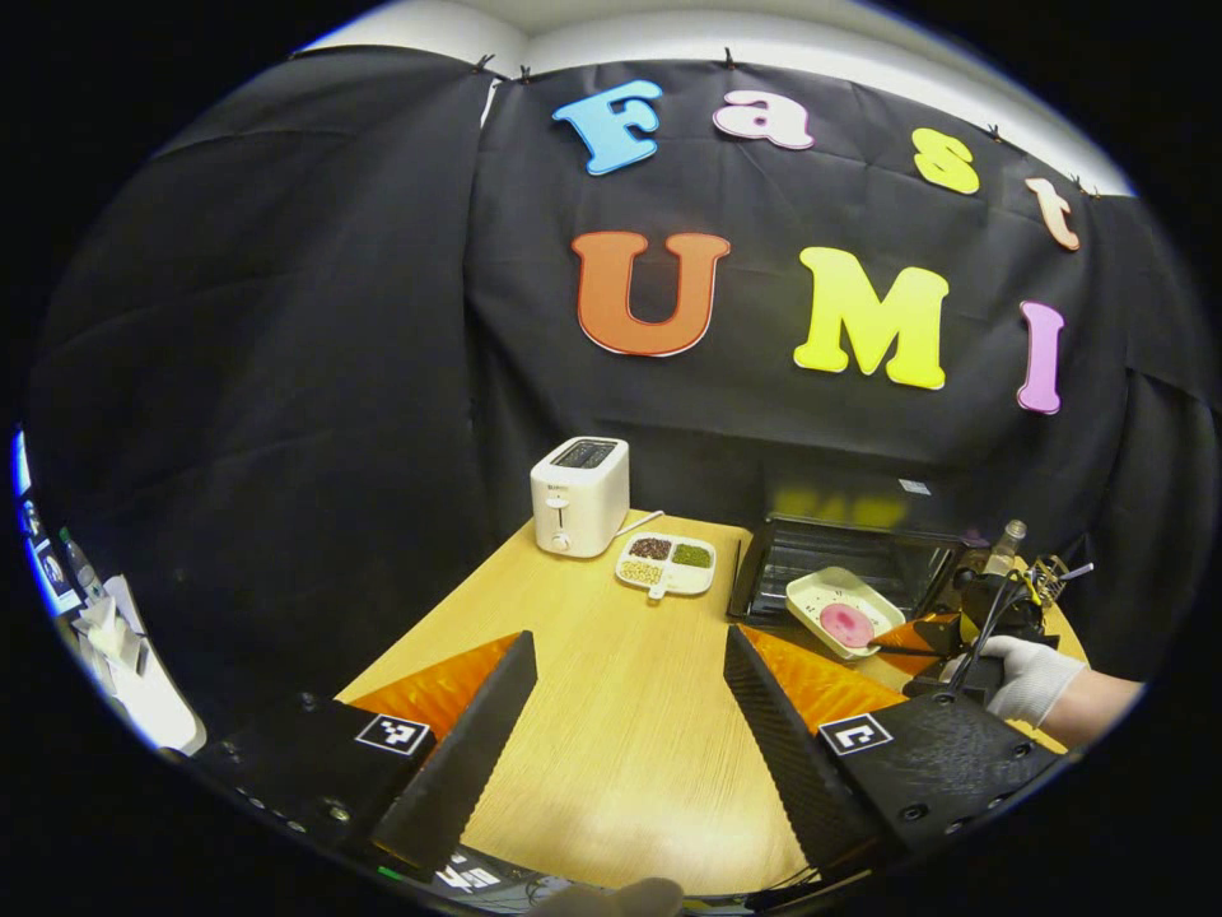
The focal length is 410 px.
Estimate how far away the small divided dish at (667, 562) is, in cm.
61.7
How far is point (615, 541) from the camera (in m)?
0.678
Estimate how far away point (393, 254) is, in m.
0.531
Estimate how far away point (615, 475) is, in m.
0.645
